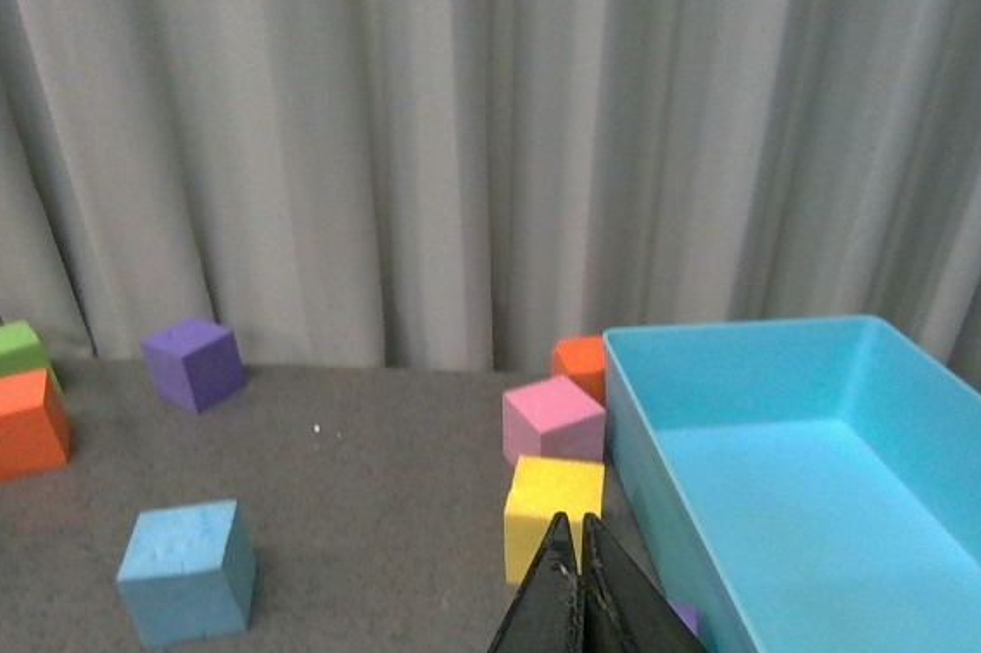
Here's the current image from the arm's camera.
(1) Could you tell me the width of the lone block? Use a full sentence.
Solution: In reality, the lone block is 8.1 centimetres wide.
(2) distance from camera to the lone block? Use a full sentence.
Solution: In camera coordinates, the lone block has a depth of 38.6 centimetres.
